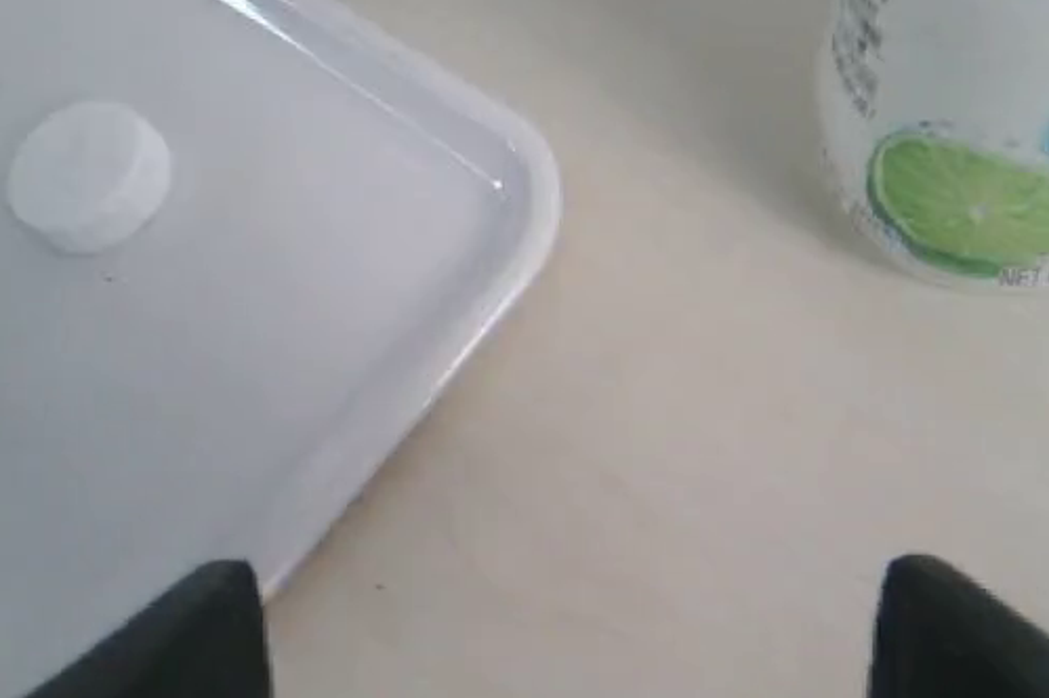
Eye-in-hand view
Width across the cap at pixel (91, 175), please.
About 4.0 centimetres.
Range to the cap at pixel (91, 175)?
About 26.7 centimetres.
